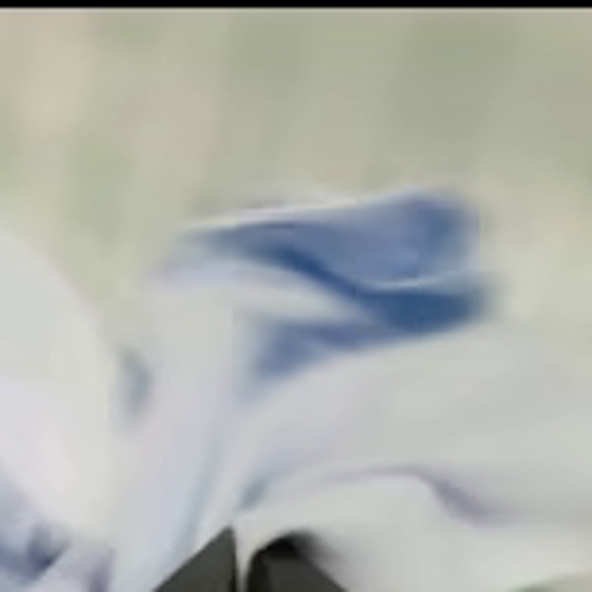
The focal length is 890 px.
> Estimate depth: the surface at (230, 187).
From where the picture was taken, the surface at (230, 187) is about 0.392m away.
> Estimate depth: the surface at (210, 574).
From where the picture was taken, the surface at (210, 574) is about 0.160m away.
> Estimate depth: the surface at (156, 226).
From where the picture was taken, the surface at (156, 226) is about 0.417m away.
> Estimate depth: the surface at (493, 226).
From where the picture was taken, the surface at (493, 226) is about 0.327m away.
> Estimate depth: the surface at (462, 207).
From where the picture was taken, the surface at (462, 207) is about 0.333m away.
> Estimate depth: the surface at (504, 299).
From where the picture was taken, the surface at (504, 299) is about 0.325m away.
